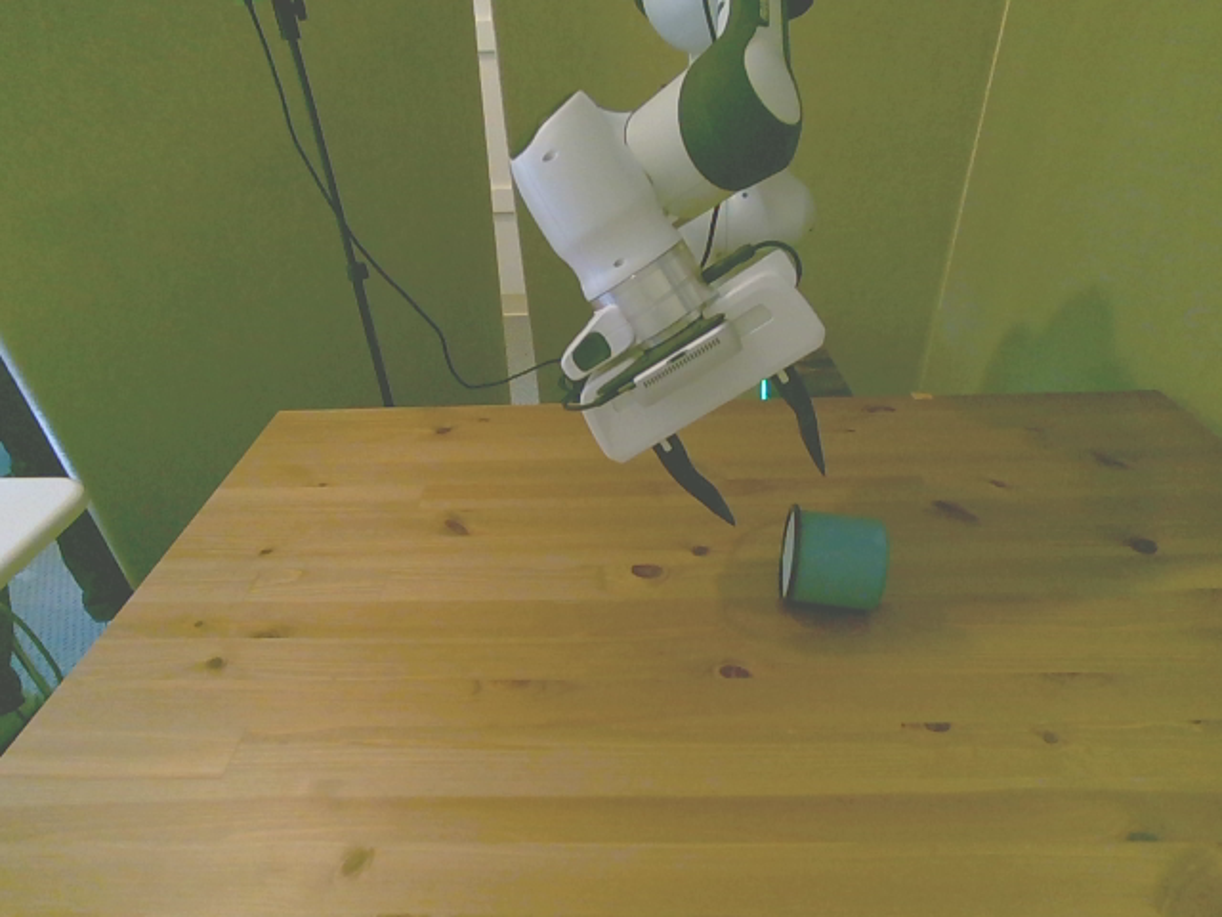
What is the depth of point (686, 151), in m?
0.54
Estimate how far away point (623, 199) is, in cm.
53.0
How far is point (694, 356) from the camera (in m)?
0.59
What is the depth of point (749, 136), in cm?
51.7
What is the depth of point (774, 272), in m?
0.56
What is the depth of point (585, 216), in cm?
53.0
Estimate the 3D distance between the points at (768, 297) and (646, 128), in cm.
15.6
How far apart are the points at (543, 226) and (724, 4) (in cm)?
22.3
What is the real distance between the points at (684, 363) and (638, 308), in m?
0.07
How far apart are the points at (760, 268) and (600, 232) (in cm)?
12.3
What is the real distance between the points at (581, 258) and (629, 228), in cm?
4.2
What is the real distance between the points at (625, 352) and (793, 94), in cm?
21.7
